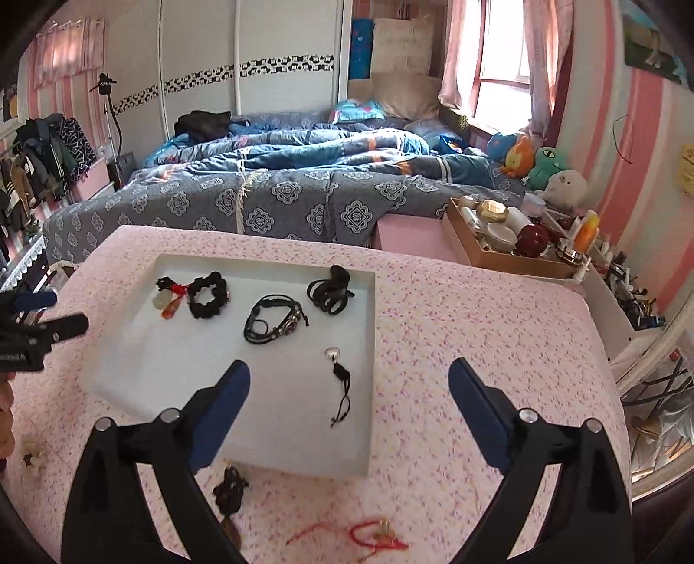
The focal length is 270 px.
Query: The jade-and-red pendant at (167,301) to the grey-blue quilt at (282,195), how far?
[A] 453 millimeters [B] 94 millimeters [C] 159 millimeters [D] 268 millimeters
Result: A
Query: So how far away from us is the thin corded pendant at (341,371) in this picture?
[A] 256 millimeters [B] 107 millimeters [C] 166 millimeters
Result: A
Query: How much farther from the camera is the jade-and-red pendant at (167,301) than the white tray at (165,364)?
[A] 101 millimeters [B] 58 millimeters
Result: B
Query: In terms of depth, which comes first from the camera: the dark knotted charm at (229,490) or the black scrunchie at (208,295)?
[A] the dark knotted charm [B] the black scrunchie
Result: A
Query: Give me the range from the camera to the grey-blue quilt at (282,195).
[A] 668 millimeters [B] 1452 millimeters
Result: A
